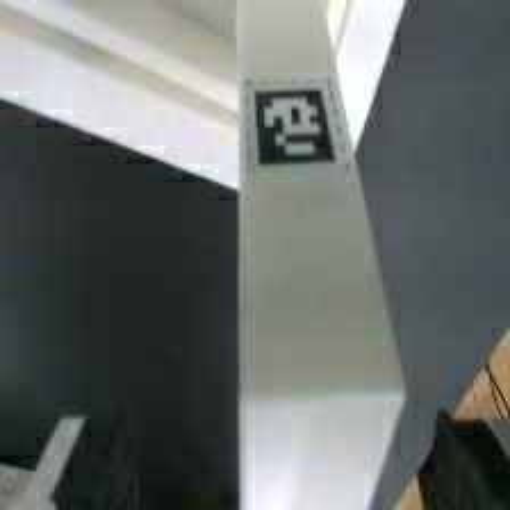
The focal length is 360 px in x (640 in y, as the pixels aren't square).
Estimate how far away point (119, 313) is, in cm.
26.1
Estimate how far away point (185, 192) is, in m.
0.220
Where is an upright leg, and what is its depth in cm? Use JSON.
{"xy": [308, 297], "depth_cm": 7.4}
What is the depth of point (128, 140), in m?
0.169
